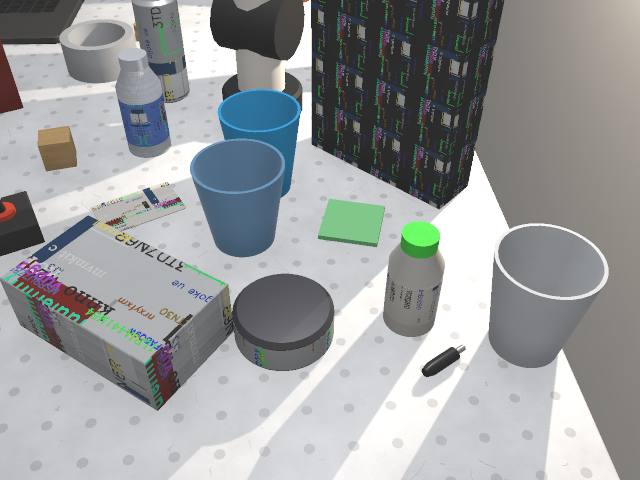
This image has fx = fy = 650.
the card at pixel (139,207) depth value = 69.0 cm
Distance (the card at pixel (139,207), the block at pixel (57,148)) = 12.5 cm
distance to the spot at (137,168) minus distance to the spot at (387,395) = 22.5 cm
which farther the spot at (518,138) or the block at pixel (57,148) = the spot at (518,138)
nearest pick (the spot at (162,258), the tile at pixel (352,222)) = the spot at (162,258)
distance from camera to the spot at (200,337) = 51.9 cm
lens-to-spot at (556,341) distance = 51.0 cm
sensor-to-spot at (67,329) distance = 51.0 cm
